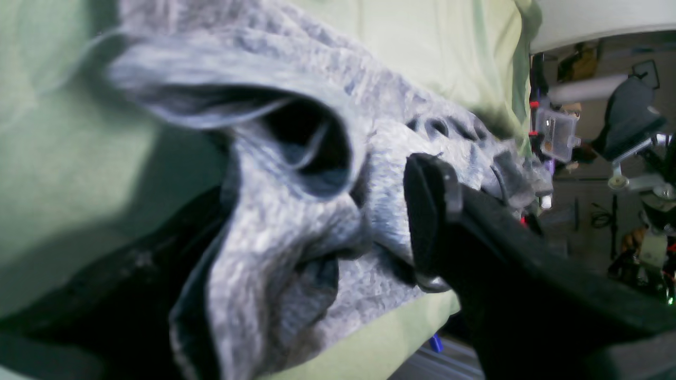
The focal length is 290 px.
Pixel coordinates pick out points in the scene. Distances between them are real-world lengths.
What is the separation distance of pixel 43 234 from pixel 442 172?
0.334 ft

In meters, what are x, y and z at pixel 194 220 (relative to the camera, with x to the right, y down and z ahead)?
(-0.039, 0.007, 0.074)

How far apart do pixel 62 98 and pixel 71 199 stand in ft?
0.083

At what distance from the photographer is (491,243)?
0.215ft

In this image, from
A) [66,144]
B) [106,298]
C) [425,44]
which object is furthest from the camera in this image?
[425,44]

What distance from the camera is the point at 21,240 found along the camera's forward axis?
0.215 feet

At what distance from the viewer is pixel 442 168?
8.0 cm

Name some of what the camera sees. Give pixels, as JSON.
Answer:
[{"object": "folds", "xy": [296, 210]}]

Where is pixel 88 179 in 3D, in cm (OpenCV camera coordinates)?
(-6.7, -0.4, 7.5)

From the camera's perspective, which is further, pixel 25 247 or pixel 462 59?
pixel 462 59

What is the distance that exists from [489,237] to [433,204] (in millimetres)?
16

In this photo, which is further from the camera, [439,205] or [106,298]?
[439,205]

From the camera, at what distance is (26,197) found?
6.6 cm

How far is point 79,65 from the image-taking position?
0.239 feet

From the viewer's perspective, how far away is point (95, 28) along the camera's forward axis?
2.95 inches

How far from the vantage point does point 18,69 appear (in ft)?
0.211

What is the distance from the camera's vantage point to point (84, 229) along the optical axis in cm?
7.5

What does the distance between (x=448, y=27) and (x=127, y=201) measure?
0.243 meters
